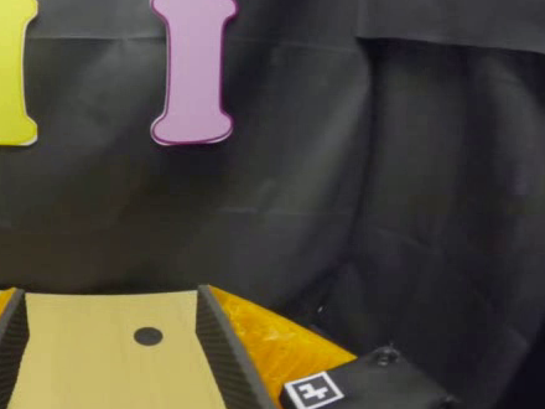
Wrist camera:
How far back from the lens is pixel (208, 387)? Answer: Its depth is about 0.636 metres.
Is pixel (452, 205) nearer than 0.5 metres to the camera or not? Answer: nope
